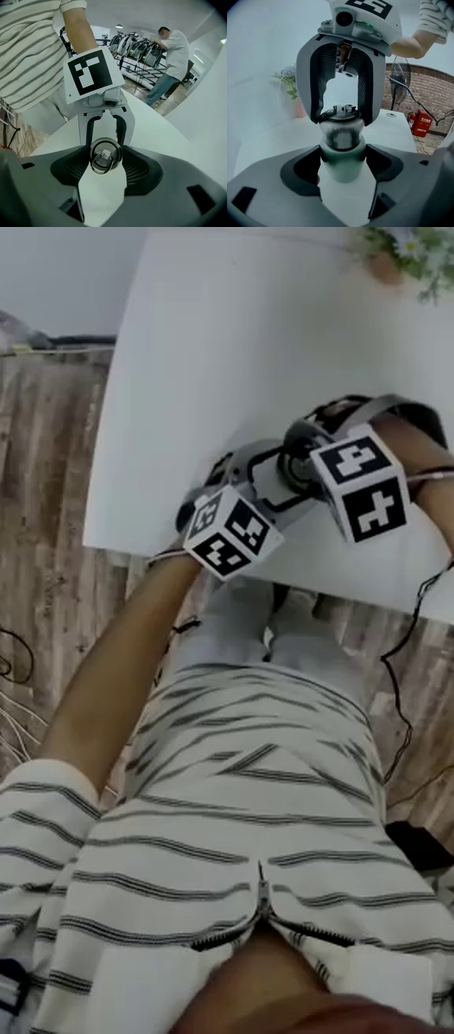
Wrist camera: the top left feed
the dark lid @ <105, 156> distance from viewpoint: 0.079 m
the spot at pixel <159, 138> distance from viewpoint: 0.264 m
the spot at pixel <89, 106> distance from viewpoint: 0.114 m
the spot at pixel <122, 115> distance from viewpoint: 0.126 m
the spot at pixel <88, 118> distance from viewpoint: 0.120 m
